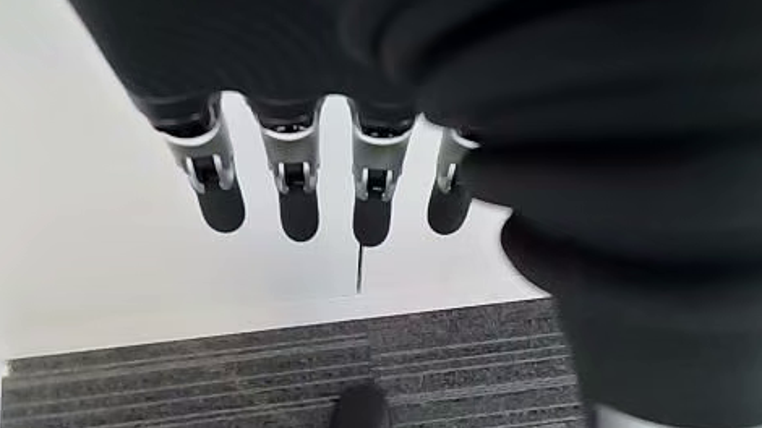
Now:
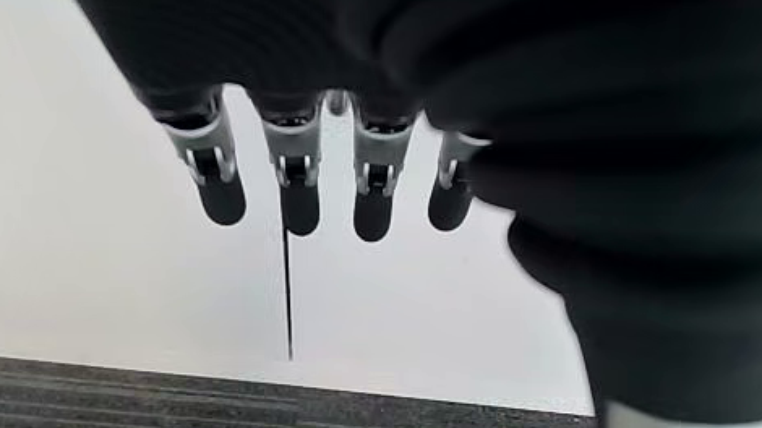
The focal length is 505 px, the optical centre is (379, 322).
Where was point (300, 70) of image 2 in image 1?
on the gripper
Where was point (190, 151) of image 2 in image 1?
on the gripper
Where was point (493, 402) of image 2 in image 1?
hidden
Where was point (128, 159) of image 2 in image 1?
hidden
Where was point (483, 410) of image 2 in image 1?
hidden
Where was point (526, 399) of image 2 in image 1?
hidden
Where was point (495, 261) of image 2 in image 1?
hidden
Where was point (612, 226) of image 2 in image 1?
on the gripper
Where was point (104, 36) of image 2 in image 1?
on the gripper
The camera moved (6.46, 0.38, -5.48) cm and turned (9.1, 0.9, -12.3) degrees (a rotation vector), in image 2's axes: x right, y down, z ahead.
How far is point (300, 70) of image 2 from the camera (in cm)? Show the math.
Match in image 1: it moves with the camera, so can't triangulate
Depth by eye ≈ 6.8 cm
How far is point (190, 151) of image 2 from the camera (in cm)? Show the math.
Match in image 1: it moves with the camera, so can't triangulate
Depth by eye ≈ 12.1 cm
